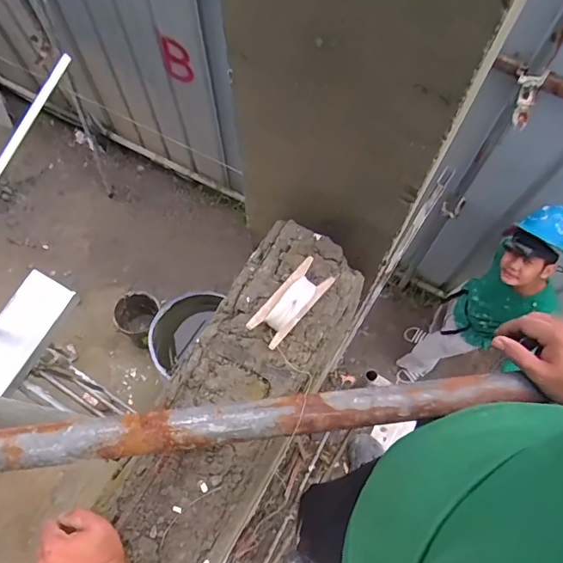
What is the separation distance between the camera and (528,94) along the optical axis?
1543 mm

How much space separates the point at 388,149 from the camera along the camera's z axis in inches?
25.41

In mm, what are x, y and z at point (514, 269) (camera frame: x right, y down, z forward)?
(808, -26, 1711)

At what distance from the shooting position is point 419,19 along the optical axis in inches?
19.88

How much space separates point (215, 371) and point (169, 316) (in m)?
1.812

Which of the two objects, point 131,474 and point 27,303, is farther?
point 27,303

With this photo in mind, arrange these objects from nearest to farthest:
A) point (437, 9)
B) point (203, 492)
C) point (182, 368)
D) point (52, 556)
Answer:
1. point (437, 9)
2. point (52, 556)
3. point (203, 492)
4. point (182, 368)

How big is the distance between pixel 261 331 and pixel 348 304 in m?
0.147

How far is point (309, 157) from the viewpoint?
72.7 centimetres

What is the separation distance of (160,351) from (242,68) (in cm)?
193.0

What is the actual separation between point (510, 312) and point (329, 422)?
5.239 feet

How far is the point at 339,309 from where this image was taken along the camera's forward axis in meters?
0.765

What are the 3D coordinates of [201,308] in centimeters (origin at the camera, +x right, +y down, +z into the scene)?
(-42.3, 15.9, 250.0)

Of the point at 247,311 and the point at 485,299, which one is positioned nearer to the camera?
the point at 247,311

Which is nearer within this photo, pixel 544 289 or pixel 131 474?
pixel 131 474

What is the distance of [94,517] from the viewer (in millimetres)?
574

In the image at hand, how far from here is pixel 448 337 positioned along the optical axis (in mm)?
2475

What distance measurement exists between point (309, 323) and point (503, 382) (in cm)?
28.3

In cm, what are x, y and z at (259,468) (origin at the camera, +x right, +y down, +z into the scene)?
(-3.4, 27.9, 67.6)

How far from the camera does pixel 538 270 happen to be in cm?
168.8

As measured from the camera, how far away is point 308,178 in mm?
767

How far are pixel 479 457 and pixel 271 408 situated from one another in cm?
23.5

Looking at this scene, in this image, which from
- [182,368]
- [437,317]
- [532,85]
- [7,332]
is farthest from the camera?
[437,317]
